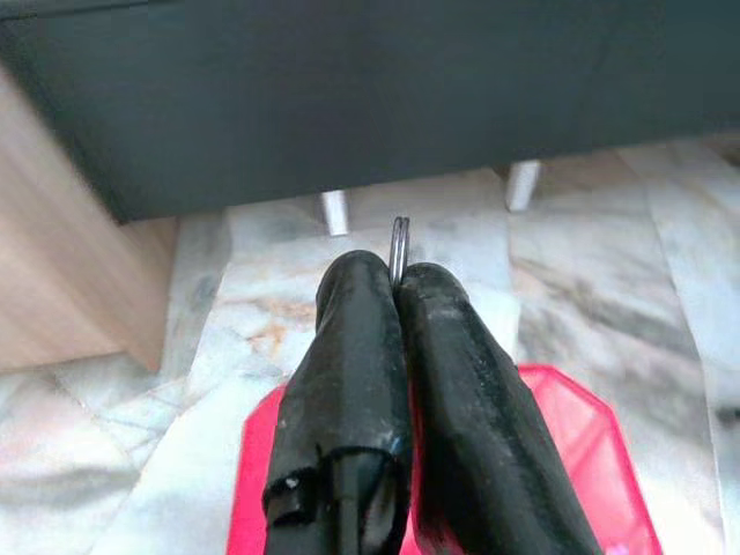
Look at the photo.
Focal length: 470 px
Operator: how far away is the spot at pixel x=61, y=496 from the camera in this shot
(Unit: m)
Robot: 0.742 m
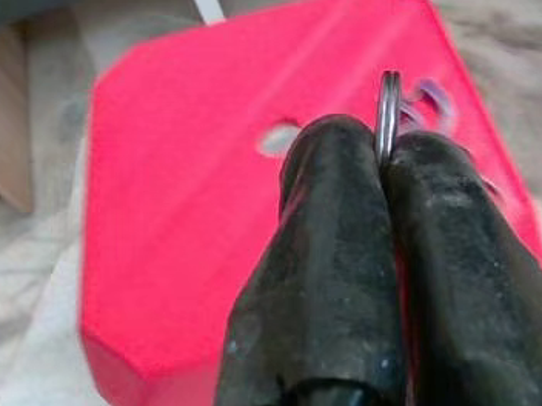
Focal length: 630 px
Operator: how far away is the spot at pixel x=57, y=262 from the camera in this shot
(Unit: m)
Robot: 0.966 m
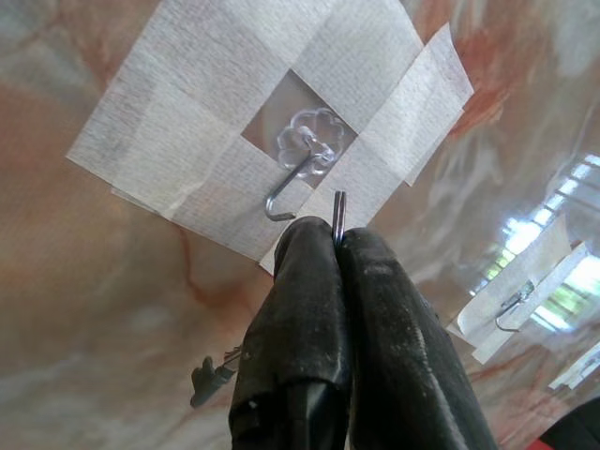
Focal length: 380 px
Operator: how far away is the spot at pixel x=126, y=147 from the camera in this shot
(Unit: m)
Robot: 0.099 m
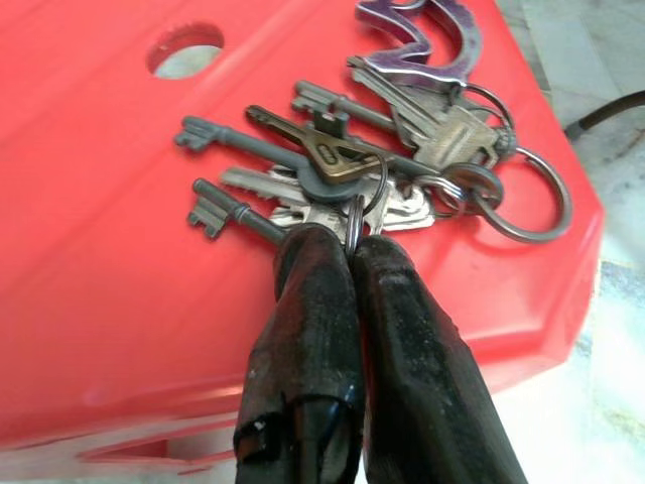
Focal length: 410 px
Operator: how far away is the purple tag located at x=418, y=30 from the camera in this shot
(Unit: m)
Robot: 0.146 m
